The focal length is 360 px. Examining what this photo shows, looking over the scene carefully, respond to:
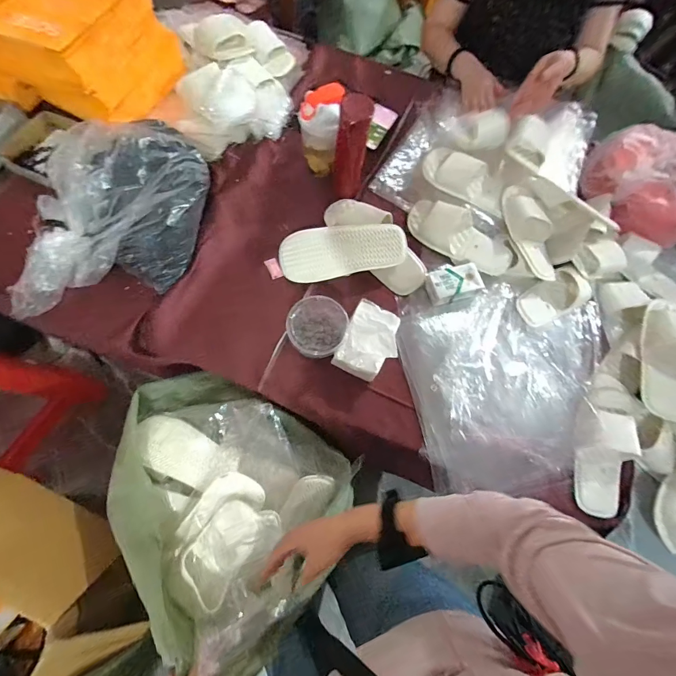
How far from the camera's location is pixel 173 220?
0.659 meters

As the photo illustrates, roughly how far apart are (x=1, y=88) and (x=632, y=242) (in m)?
1.433

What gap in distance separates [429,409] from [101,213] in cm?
68.6

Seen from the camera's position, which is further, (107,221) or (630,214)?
(630,214)

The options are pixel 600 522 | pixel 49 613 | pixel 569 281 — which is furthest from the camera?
pixel 569 281

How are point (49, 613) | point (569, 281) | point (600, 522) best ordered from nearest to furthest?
point (49, 613)
point (600, 522)
point (569, 281)

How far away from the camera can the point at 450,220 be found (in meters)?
0.776

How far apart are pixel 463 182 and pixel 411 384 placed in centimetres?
46.2

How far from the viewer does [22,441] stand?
1.005 meters

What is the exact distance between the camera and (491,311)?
0.748 meters

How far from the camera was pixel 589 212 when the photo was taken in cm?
74.3

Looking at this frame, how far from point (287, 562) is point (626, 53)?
159.6cm

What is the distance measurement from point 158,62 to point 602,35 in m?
1.012

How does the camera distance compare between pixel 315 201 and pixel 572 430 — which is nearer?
pixel 572 430

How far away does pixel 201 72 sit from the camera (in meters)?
0.832

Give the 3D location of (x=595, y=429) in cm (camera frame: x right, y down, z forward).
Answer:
(48.3, 17.2, 67.3)

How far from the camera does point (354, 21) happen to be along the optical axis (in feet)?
5.120

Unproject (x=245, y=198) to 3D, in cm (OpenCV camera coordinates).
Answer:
(-20.5, -30.8, 79.1)

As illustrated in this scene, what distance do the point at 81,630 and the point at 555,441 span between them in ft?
2.863

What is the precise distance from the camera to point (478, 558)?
1.292 feet

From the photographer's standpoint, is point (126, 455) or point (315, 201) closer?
point (126, 455)

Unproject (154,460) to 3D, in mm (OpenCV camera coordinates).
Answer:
(-334, 224, 653)

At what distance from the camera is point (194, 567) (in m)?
0.547
